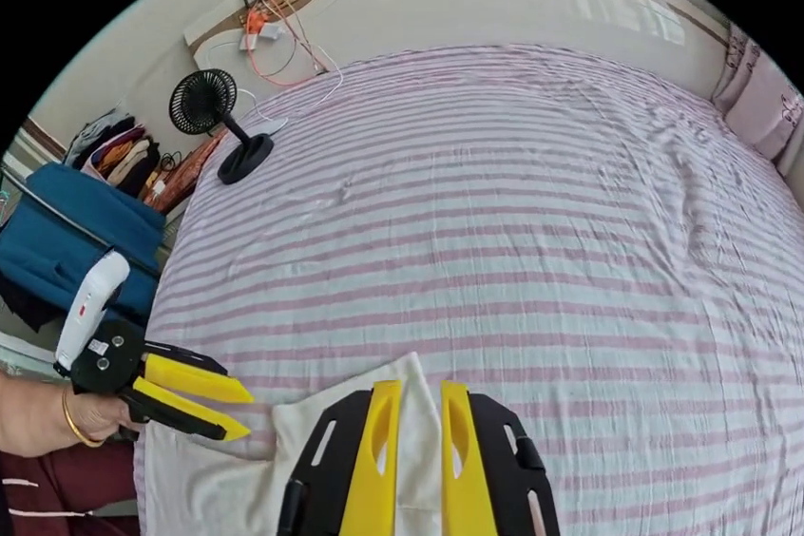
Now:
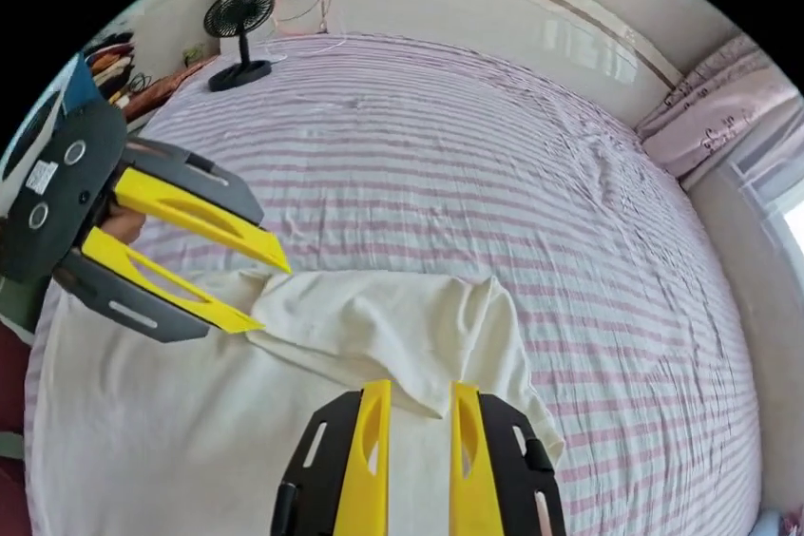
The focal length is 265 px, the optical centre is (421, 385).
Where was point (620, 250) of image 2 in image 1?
[701, 356]
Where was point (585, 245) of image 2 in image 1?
[640, 379]
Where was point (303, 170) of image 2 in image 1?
[290, 334]
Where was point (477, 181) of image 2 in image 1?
[479, 307]
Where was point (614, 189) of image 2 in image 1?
[705, 222]
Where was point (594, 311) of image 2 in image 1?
[618, 496]
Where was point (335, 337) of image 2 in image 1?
hidden
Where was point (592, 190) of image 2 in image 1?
[673, 241]
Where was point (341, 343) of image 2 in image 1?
out of view
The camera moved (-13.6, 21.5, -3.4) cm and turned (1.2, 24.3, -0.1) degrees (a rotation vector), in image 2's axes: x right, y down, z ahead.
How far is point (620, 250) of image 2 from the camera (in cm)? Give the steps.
Same point in image 1: (701, 356)
Lens distortion: too large to triangulate
Depth by eye: about 35.7 cm
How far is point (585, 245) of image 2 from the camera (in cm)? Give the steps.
Same point in image 1: (640, 379)
Lens distortion: too large to triangulate
Depth by eye: about 33.0 cm
